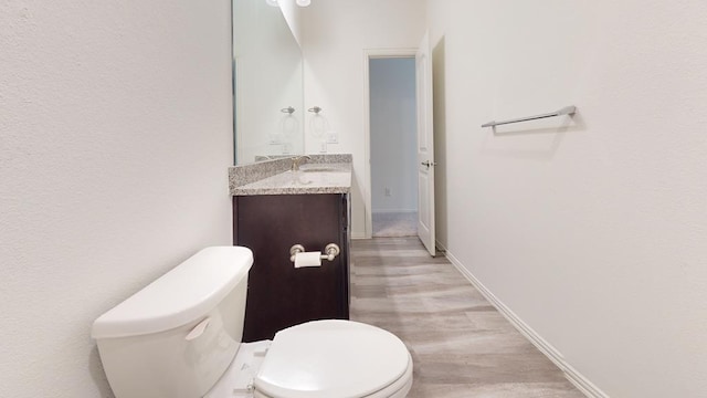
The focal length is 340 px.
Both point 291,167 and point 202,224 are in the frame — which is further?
point 291,167

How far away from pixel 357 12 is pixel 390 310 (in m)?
3.18

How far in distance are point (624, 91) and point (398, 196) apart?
178 inches

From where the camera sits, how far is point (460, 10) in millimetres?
2594

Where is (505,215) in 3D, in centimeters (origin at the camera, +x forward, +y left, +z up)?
(193, -87, -9)

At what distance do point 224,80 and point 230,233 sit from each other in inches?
24.0

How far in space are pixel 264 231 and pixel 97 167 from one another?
0.77 m

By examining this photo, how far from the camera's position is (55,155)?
0.58 metres

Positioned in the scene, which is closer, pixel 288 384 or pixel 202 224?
pixel 288 384

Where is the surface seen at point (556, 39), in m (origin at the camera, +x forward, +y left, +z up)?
(1.41, -0.85, 0.67)

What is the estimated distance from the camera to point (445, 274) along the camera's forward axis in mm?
2688

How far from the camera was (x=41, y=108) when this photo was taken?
1.81 ft

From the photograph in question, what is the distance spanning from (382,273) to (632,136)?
1950mm

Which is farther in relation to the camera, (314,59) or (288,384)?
(314,59)

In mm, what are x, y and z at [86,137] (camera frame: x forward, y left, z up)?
(644, 509, 117)

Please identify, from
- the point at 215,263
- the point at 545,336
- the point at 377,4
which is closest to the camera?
the point at 215,263

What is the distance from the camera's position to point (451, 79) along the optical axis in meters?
2.91

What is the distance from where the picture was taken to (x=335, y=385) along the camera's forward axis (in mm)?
695

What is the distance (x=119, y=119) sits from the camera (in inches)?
28.6

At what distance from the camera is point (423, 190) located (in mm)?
3469

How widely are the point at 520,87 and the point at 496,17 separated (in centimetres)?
56

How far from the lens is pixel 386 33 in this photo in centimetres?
371

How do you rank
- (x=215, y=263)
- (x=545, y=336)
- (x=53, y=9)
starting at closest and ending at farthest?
1. (x=53, y=9)
2. (x=215, y=263)
3. (x=545, y=336)
